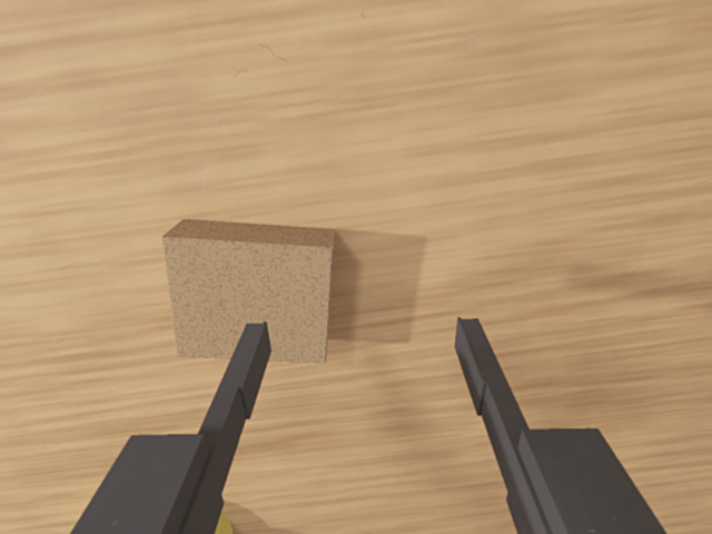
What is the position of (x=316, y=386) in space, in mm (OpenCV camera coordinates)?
(-24, 73, 238)

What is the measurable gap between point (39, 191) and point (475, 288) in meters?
0.22

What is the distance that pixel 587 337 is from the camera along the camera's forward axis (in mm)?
230

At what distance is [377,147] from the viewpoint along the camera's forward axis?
18.2cm

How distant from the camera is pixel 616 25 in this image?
6.48 inches

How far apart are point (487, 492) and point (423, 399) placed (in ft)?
0.34

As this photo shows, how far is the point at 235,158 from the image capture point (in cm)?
18.1

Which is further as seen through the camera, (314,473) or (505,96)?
(314,473)

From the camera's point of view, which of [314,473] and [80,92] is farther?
[314,473]

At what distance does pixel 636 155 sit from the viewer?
0.19 meters

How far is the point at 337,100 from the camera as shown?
0.567 ft

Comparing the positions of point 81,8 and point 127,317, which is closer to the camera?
point 81,8

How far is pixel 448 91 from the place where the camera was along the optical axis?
0.567 ft

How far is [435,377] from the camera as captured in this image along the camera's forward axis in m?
0.24

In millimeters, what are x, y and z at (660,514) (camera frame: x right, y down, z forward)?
(236, 192, 302)

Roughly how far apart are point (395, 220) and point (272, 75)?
0.09 metres

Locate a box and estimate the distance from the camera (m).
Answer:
[249, 287], 0.179 m

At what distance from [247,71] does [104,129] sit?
7.0 centimetres
